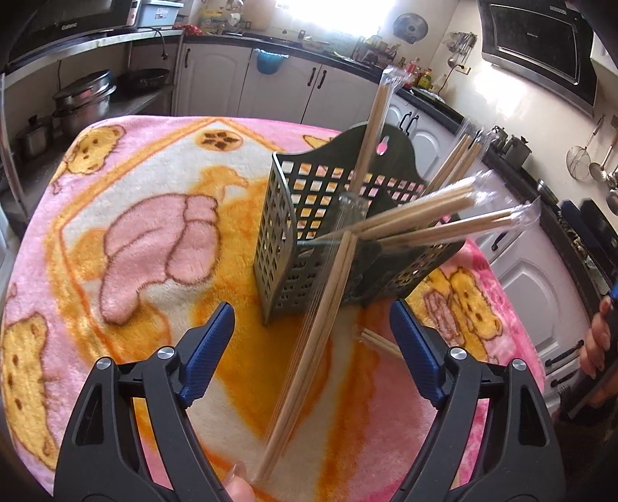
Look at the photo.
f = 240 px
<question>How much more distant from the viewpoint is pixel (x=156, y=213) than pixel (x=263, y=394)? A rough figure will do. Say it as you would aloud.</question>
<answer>Seventy-six millimetres</answer>
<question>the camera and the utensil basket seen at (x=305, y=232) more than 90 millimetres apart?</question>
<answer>Yes</answer>
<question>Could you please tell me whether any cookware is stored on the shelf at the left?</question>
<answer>Yes, there is.</answer>
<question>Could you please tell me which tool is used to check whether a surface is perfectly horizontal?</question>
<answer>A spirit level.</answer>
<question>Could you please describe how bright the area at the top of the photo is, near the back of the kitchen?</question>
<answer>Strong light from the back of the kitchen makes the top of the photo overexposed.</answer>
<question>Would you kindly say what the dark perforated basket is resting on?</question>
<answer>The basket is resting on a fuzzy pink, orange and white blanket with cartoon animals.</answer>
